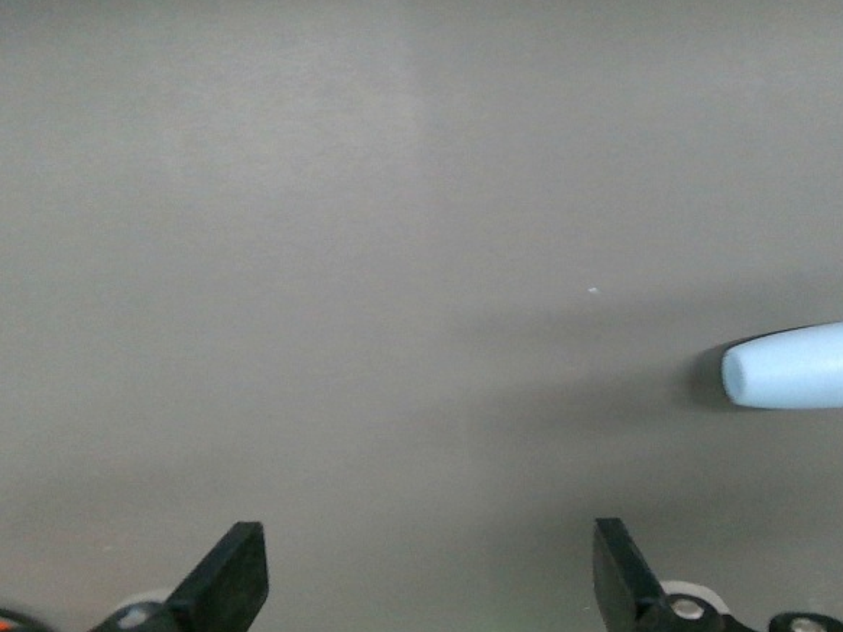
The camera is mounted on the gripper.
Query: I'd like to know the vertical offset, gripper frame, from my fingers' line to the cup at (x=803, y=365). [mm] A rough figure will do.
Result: Up by 16 millimetres
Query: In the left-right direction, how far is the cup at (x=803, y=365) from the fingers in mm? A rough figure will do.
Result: Right by 301 millimetres
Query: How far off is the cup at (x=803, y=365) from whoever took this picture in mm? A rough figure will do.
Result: About 482 millimetres
